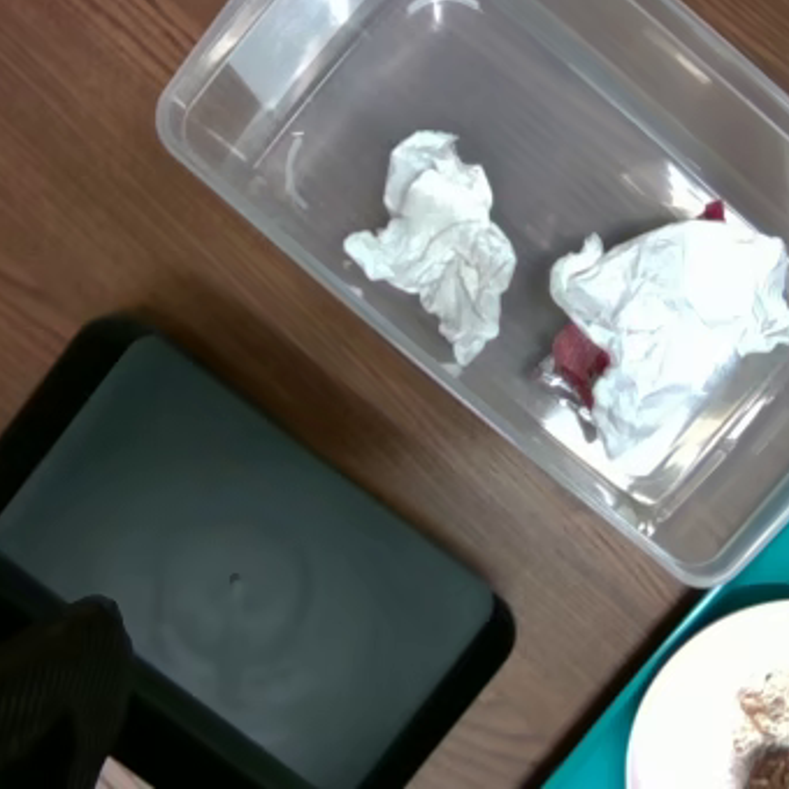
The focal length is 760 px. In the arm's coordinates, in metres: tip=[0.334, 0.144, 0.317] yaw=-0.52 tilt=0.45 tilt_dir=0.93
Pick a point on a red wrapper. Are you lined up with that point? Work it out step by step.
Red wrapper: at (578, 363)
Spot straight below the gripper: (456, 428)
Offset right in the picture ≈ 0.061 m
Offset up in the picture ≈ 0.037 m
Picture right, in the arm's axes = (cos(yaw), sin(yaw)) = (cos(-0.52), sin(-0.52)) = (0.868, -0.497)
Picture up, in the arm's axes = (-sin(yaw), cos(yaw)) = (0.497, 0.868)
Move = offset right * picture right + offset up * picture up = 0.061 * (0.868, -0.497) + 0.037 * (0.497, 0.868) = (0.071, 0.002) m
Goal = tip + move = (0.334, 0.144) + (0.071, 0.002) = (0.405, 0.146) m
Distance to move = sqrt(0.071^2 + 0.002^2) = 0.071 m
Lined up (within 0.02 m)? 0.071 >= 0.02, so no
